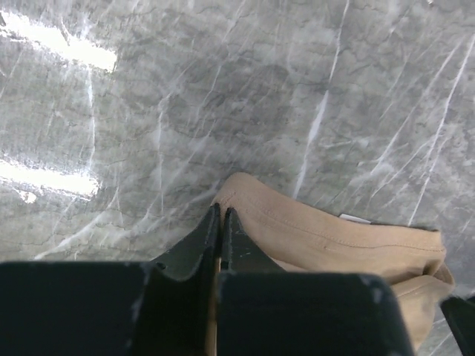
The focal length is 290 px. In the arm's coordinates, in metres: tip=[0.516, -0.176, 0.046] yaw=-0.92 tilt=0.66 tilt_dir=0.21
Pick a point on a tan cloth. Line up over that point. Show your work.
Tan cloth: at (306, 239)
Spot straight below the gripper: (212, 197)
Gap right in the image ≈ 0.063 m
Gap up in the image ≈ -0.036 m
Image right, in the arm's axes = (cos(yaw), sin(yaw)) = (cos(-0.92), sin(-0.92)) = (0.606, -0.796)
Image up, in the arm's axes = (-sin(yaw), cos(yaw)) = (0.796, 0.606)
Move = gap right × image right + gap up × image up = 0.063 × (0.606, -0.796) + (-0.036) × (0.796, 0.606) = (0.010, -0.072) m
Target = tip + move = (0.516, -0.176) + (0.010, -0.072) = (0.526, -0.248) m
Distance to move = √(0.010² + (-0.072)²) = 0.073 m
Already lined up (within 0.02 m)? 0.073 ≥ 0.02, so no
